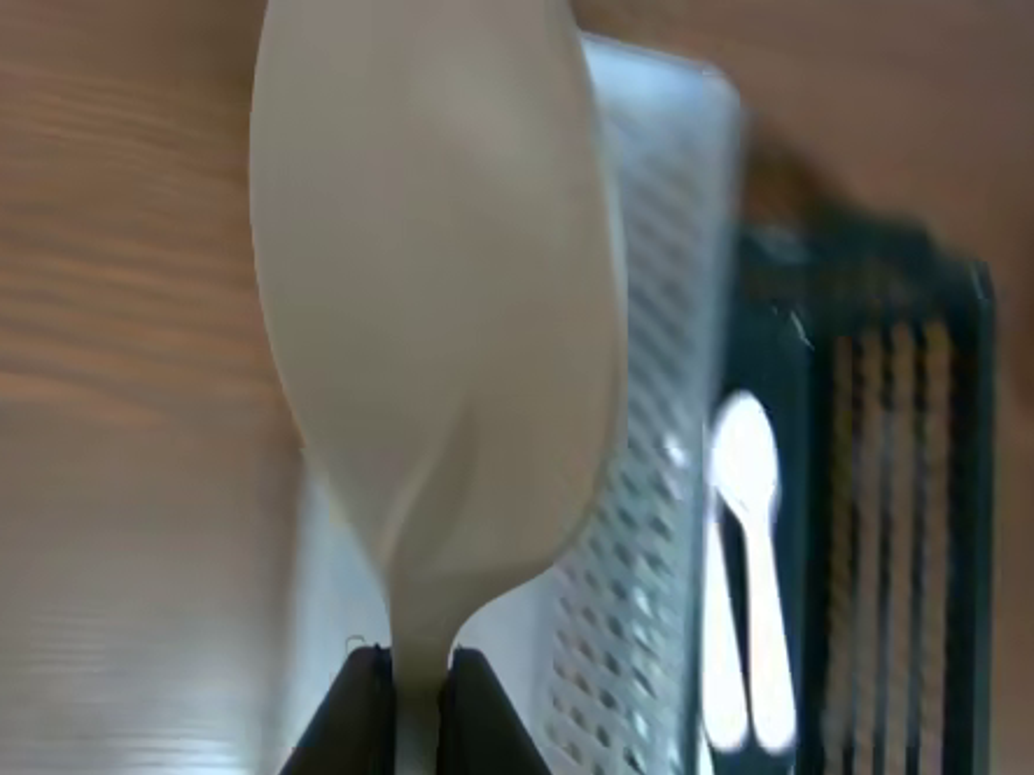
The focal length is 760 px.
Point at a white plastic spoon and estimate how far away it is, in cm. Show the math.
Pixel: (743, 458)
Edge pixels: (740, 393), (765, 747)
Span in pixels = sqrt((765 - 740)^2 + (747 - 393)^2) = 355 px
Real span: about 16.5 cm
Distance = focal length * real span / span in pixels = 760 * 16.5 / 355 = 35.3 cm
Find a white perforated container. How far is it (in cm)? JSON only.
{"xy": [582, 638], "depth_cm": 30.4}
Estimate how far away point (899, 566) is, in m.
0.32
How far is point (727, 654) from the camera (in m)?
0.34
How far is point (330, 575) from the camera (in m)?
0.31
